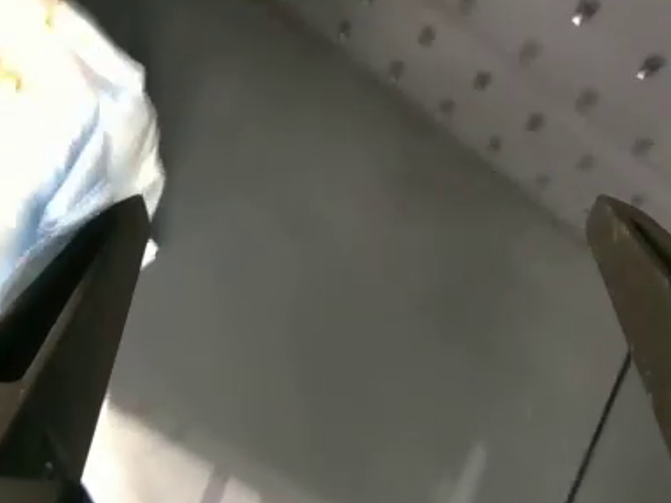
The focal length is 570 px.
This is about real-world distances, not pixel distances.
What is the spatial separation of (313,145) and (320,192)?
0.02 m

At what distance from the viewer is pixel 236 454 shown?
199mm

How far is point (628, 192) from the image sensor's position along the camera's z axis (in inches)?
8.30

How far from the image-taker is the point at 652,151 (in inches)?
7.36

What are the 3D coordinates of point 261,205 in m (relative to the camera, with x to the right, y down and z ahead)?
(-0.028, -0.017, 0.214)

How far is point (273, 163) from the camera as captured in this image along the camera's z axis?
21.7 centimetres

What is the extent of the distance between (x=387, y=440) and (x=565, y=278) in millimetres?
107

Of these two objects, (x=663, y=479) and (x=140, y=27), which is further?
(x=663, y=479)

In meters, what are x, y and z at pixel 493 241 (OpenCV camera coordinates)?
(0.066, -0.004, 0.245)

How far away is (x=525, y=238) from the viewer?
0.821ft

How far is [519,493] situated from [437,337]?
0.07m

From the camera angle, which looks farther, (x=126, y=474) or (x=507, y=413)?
(x=507, y=413)

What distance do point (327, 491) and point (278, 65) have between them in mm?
160

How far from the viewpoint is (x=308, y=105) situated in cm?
22.4

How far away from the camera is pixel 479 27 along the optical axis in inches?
7.00

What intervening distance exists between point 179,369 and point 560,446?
6.26 inches

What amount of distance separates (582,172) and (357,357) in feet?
0.35

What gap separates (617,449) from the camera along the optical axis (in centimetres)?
25.2

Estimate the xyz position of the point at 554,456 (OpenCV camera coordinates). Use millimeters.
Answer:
(90, 85, 242)

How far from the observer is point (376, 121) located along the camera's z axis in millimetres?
233
